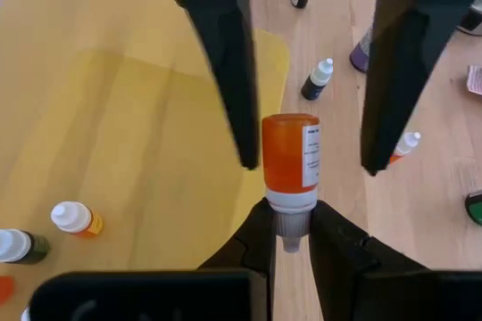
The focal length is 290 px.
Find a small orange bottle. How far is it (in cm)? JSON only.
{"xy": [290, 129], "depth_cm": 9.1}
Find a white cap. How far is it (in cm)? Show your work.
Pixel: (6, 243)
Edge pixels: (5, 229), (5, 261)
Span in the image = 261 - 229 = 32 px
Actual span ≈ 1.8 cm
Distance = focal length × actual span / span in the image = 290 × 1.8 / 32 = 16.3 cm
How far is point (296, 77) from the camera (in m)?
0.30
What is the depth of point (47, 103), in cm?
22.4
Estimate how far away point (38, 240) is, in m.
0.18
